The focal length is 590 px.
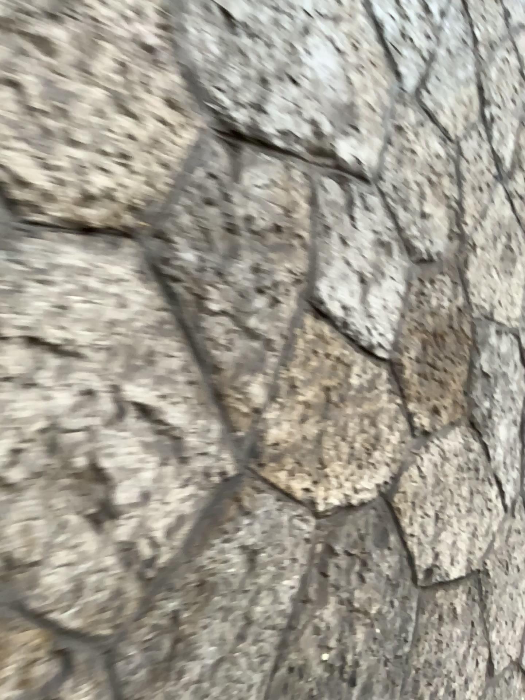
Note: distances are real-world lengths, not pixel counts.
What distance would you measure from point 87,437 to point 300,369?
1.37ft

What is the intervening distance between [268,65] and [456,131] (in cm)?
71

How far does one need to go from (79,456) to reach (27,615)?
182 millimetres

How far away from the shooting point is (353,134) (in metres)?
1.14

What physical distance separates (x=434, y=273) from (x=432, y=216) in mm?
134

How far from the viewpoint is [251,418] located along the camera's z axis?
3.04 ft

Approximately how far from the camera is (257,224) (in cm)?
94

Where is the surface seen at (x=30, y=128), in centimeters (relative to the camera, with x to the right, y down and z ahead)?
(-26, -24, 67)

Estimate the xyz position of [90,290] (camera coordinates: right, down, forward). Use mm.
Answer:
(-212, -65, 726)

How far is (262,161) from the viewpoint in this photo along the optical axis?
950 mm

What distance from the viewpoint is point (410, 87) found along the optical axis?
131cm

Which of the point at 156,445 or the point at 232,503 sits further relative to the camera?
the point at 232,503

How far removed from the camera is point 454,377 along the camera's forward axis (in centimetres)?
144

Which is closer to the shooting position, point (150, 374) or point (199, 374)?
point (150, 374)

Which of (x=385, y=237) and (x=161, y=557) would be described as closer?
(x=161, y=557)

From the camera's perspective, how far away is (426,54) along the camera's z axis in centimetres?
137

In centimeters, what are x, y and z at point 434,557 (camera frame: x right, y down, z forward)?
(41, 51, 140)

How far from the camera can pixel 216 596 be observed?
2.86 feet

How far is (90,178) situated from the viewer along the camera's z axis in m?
0.72

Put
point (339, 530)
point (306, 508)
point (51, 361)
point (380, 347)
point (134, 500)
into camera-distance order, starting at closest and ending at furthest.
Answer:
point (51, 361) → point (134, 500) → point (306, 508) → point (339, 530) → point (380, 347)

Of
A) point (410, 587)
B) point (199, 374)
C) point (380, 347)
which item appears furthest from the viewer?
point (410, 587)

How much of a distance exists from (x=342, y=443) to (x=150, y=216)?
56cm

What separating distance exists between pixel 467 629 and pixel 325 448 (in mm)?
833
